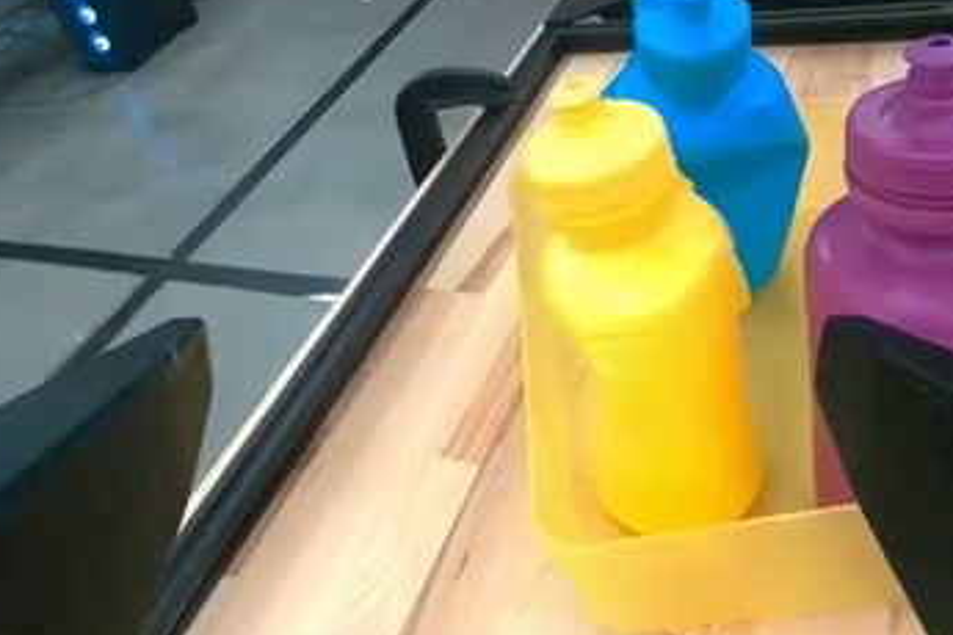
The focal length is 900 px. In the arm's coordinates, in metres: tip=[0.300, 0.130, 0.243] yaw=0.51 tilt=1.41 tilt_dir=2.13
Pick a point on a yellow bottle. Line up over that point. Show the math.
Yellow bottle: pixel (633, 346)
Where the gripper would land: below the picture
Error right in the picture ≈ 0.017 m
Error up in the picture ≈ 0.147 m
Picture right, in the arm's axes = (cos(yaw), sin(yaw)) = (cos(0.51), sin(0.51)) = (0.873, 0.488)
Picture up, in the arm's axes = (-sin(yaw), cos(yaw)) = (-0.488, 0.873)
Move = error right × picture right + error up × picture up = 0.017 × (0.873, 0.488) + 0.147 × (-0.488, 0.873) = (-0.057, 0.137) m
Target = tip + move = (0.300, 0.130) + (-0.057, 0.137) = (0.243, 0.267) m
Distance to move = √((-0.057)² + 0.137²) = 0.148 m
Lined up already (within 0.02 m)? 0.148 ≥ 0.02, so no
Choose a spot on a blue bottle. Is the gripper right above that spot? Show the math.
Blue bottle: pixel (719, 136)
Where the gripper would land: below the picture
Error right in the picture ≈ 0.076 m
Error up in the picture ≈ 0.262 m
Picture right, in the arm's axes = (cos(yaw), sin(yaw)) = (cos(0.51), sin(0.51)) = (0.873, 0.488)
Picture up, in the arm's axes = (-sin(yaw), cos(yaw)) = (-0.488, 0.873)
Move = error right × picture right + error up × picture up = 0.076 × (0.873, 0.488) + 0.262 × (-0.488, 0.873) = (-0.062, 0.266) m
Target = tip + move = (0.300, 0.130) + (-0.062, 0.266) = (0.238, 0.396) m
Distance to move = √((-0.062)² + 0.266²) = 0.273 m
Lined up (within 0.02 m)? 0.273 ≥ 0.02, so no
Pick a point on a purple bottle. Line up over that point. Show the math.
Purple bottle: pixel (932, 249)
Where the gripper would land: below the picture
Error right in the picture ≈ 0.105 m
Error up in the picture ≈ 0.129 m
Picture right, in the arm's axes = (cos(yaw), sin(yaw)) = (cos(0.51), sin(0.51)) = (0.873, 0.488)
Picture up, in the arm's axes = (-sin(yaw), cos(yaw)) = (-0.488, 0.873)
Move = error right × picture right + error up × picture up = 0.105 × (0.873, 0.488) + 0.129 × (-0.488, 0.873) = (0.029, 0.164) m
Target = tip + move = (0.300, 0.130) + (0.029, 0.164) = (0.329, 0.294) m
Distance to move = √(0.029² + 0.164²) = 0.167 m
Lined up already (within 0.02 m)? 0.167 ≥ 0.02, so no
